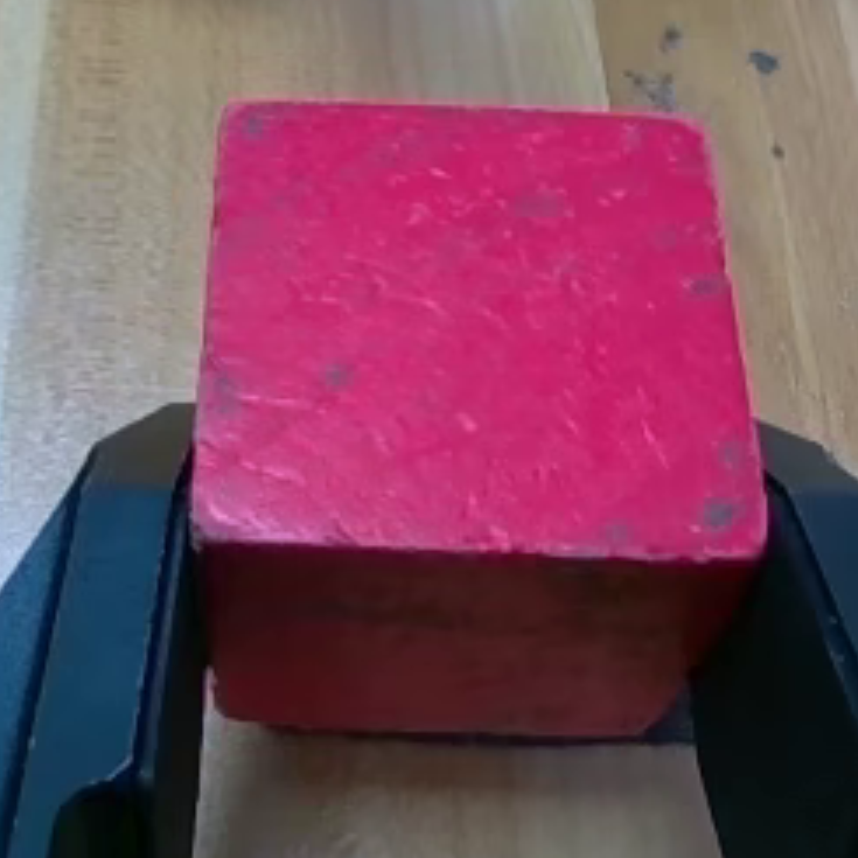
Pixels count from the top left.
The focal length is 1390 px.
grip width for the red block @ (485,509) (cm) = 3.9
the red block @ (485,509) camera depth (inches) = 3.7
